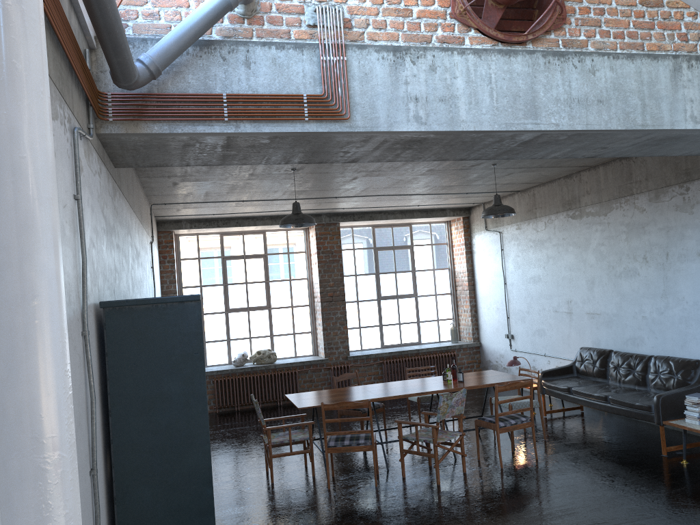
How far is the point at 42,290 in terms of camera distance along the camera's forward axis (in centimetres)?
123

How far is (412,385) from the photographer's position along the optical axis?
8.15m

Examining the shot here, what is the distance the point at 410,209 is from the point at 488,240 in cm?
181

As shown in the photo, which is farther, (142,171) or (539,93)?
(142,171)

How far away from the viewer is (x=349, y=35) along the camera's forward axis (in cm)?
467

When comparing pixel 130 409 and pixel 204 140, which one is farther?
pixel 204 140

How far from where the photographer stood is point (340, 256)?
13.1 m

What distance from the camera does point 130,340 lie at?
11.6ft

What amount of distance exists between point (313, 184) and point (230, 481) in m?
4.41

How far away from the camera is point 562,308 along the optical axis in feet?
34.8

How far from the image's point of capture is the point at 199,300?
11.9 ft

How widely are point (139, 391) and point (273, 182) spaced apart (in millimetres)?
5707

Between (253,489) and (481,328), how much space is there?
7.76 meters

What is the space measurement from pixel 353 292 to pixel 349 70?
958cm

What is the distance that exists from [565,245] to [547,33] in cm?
589

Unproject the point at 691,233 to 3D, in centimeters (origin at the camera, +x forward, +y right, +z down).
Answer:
(780, 439, -37)

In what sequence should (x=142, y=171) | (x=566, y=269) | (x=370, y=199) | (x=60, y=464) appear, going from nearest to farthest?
(x=60, y=464) → (x=142, y=171) → (x=566, y=269) → (x=370, y=199)

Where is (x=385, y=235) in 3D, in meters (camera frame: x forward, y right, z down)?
(14.17, 0.84, -0.63)

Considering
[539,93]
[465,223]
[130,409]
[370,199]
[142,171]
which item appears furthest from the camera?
[465,223]

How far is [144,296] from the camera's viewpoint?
24.7ft

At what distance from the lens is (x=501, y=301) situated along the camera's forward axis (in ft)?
41.6

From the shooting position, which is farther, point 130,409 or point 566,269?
point 566,269

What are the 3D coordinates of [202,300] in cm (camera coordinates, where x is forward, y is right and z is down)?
(1301, -316, 81)
